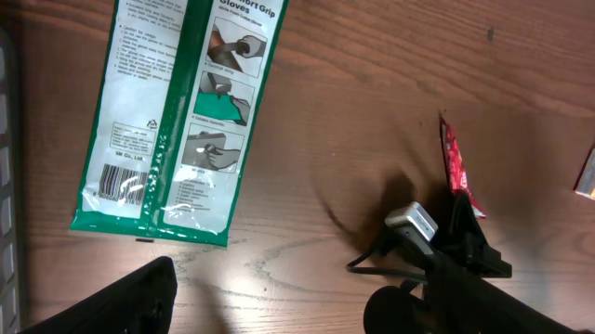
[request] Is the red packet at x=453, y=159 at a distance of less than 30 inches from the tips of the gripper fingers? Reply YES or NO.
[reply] YES
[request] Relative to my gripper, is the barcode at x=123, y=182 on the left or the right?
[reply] left
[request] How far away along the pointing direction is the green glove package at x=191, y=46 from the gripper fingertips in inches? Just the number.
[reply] 8.3
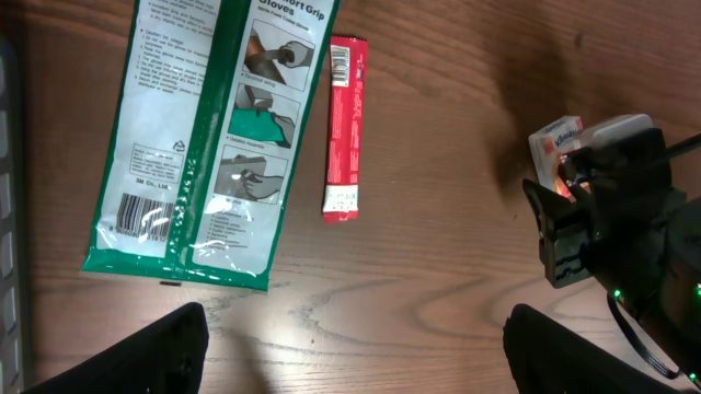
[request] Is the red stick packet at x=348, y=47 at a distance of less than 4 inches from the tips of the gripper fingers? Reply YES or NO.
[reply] NO
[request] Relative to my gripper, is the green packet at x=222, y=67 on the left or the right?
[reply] left
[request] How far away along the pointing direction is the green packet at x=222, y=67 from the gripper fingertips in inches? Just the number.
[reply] 8.1
